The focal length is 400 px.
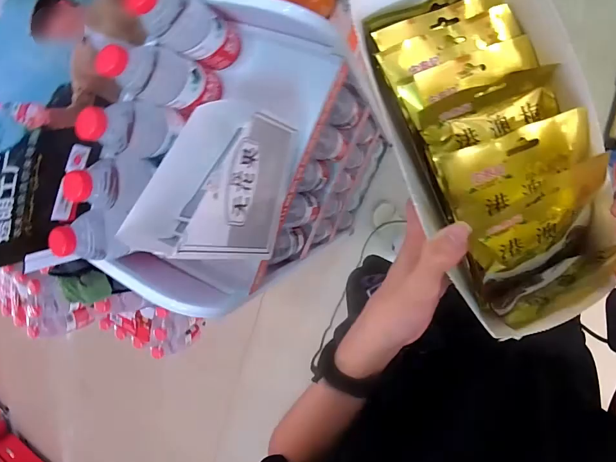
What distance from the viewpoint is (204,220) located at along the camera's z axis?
37.3cm

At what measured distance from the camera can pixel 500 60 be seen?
231 millimetres

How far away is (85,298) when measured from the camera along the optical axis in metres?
0.616

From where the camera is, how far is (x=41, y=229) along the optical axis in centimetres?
37.8

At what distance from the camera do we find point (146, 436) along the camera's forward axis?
1901 mm

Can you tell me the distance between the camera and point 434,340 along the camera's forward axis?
0.317 metres

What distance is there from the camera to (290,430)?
0.347m

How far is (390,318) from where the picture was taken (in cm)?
25.1

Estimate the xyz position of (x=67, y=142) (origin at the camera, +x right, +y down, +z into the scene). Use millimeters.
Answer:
(-263, -103, 367)

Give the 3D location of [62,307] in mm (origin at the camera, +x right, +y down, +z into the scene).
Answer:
(-595, 164, 802)

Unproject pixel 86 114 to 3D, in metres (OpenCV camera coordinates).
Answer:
(-0.213, -0.116, 0.325)

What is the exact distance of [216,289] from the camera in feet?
1.647
